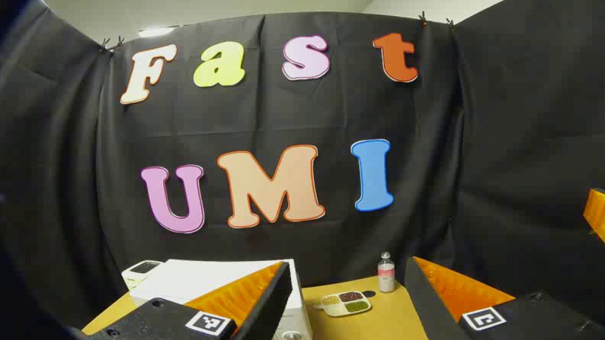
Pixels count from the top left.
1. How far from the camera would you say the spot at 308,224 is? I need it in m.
0.842 metres
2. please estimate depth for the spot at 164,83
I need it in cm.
86.2 centimetres
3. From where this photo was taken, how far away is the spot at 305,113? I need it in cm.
84.6 centimetres
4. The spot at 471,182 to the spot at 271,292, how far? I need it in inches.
39.3 inches
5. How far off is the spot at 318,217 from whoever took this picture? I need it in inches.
33.0 inches
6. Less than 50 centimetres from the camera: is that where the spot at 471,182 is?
No
